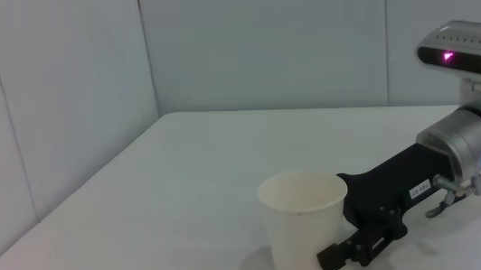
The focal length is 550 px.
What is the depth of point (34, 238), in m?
0.583
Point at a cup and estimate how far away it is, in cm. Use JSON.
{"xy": [303, 228], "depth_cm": 41.8}
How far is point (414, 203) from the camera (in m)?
0.461
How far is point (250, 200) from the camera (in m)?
0.615
